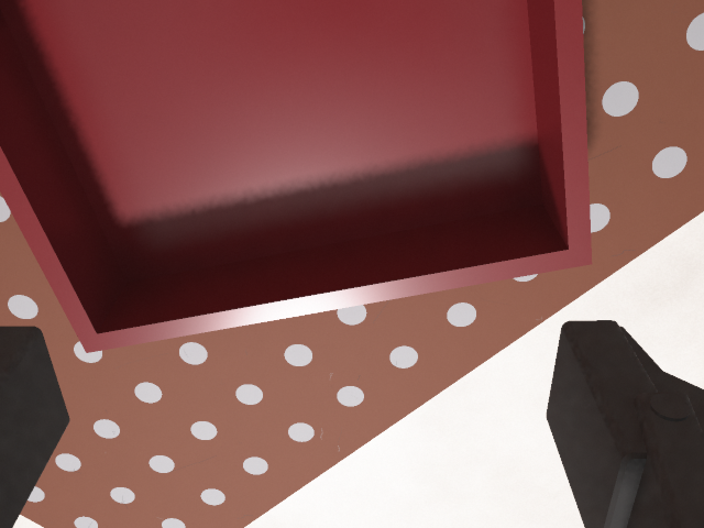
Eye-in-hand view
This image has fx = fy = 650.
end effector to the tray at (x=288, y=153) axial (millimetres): 123
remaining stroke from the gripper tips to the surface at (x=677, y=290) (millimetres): 126
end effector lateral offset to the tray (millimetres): 14 to the left
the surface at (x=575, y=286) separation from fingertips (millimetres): 168
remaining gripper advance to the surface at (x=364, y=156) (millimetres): 123
